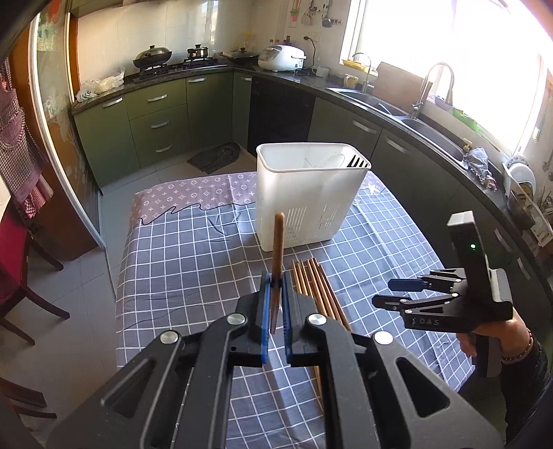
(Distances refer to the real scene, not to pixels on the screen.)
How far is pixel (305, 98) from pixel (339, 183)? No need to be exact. Approximately 98 centimetres.
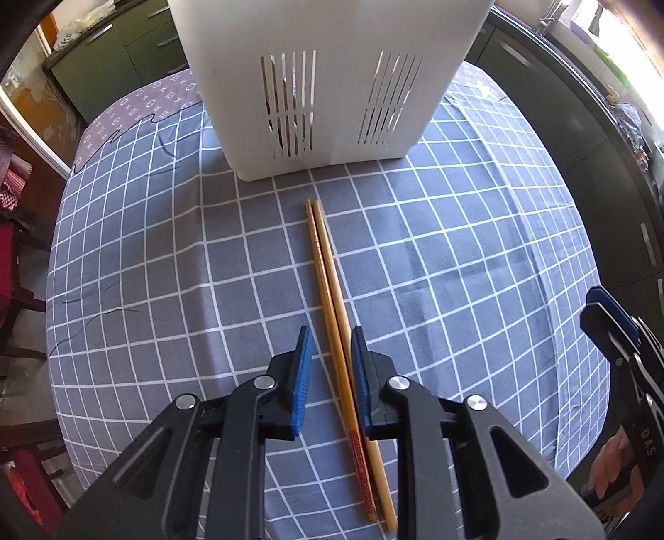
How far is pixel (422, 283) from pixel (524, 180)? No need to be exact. Approximately 18 centimetres.
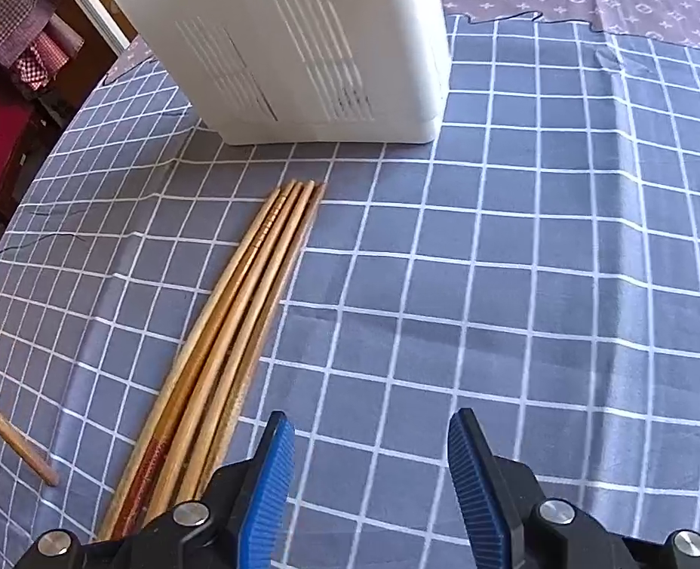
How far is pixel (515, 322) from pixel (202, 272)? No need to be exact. Approximately 15 centimetres.
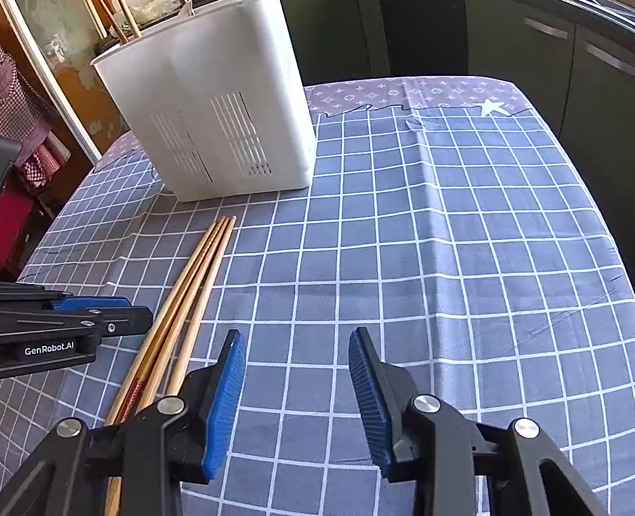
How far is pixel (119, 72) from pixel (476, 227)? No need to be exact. Approximately 27 centimetres.
